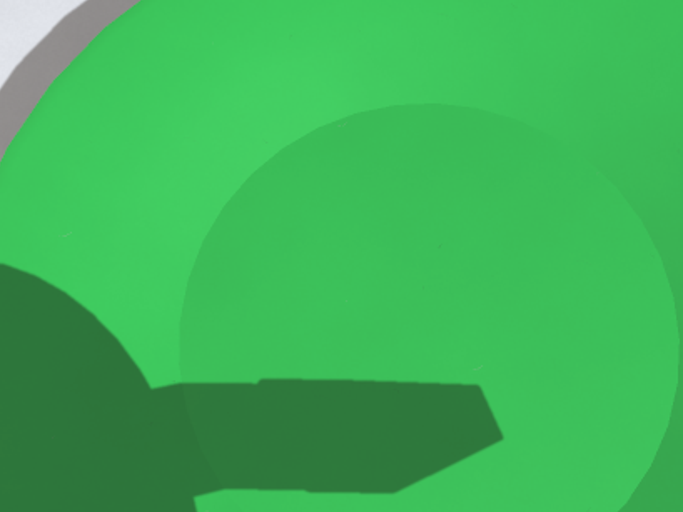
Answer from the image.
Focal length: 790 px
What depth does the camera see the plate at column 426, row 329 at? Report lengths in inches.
Approximately 7.3 inches.

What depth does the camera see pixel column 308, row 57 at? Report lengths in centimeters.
Approximately 20.0 centimeters.

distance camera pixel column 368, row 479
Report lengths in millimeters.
Approximately 175 millimeters.

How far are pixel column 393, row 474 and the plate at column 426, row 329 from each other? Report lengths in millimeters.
Approximately 34 millimeters.

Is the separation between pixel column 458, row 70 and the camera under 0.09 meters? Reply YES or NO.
NO.

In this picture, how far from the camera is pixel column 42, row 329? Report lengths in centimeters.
Approximately 17.9 centimeters.

